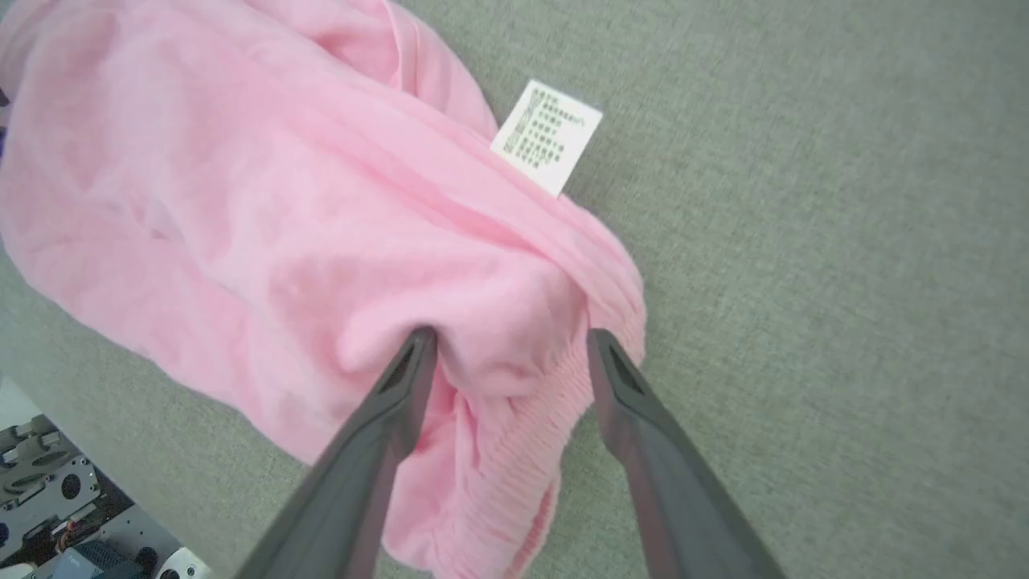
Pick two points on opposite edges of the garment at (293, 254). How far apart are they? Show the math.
True span ~ 16.5 cm
Edge pixels: (192, 389), (448, 48)
Apparent span = sqrt((448 - 192)**2 + (389 - 48)**2) = 426 px
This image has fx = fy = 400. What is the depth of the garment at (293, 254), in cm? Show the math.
Distance = focal length * true span / apparent span = 400 * 16.5 / 426 = 15.5 cm
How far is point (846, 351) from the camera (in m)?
0.130
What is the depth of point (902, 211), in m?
0.138
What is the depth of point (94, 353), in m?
0.175
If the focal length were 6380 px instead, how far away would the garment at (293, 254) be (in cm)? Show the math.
Distance = focal length * true span / apparent span = 6380 * 16.5 / 426 = 247.1 cm
